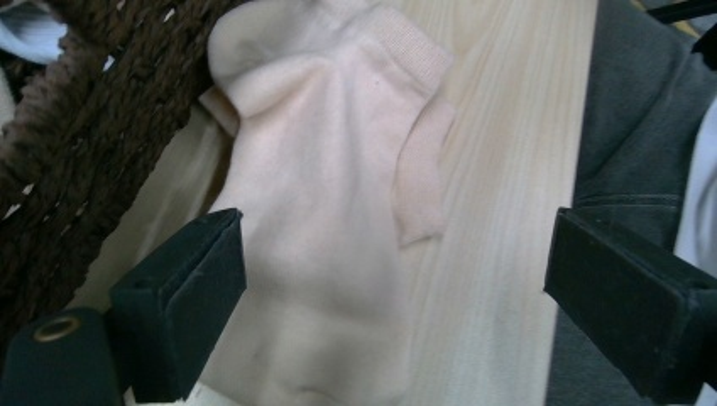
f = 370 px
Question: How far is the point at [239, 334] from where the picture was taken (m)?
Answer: ~0.128 m

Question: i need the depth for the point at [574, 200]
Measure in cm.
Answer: ~29.0 cm

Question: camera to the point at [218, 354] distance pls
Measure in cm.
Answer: ~12.5 cm

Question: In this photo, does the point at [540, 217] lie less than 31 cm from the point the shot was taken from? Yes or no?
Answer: yes

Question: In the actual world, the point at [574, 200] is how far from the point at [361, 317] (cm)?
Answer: ~23.3 cm

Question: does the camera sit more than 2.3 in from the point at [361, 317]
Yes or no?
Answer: yes

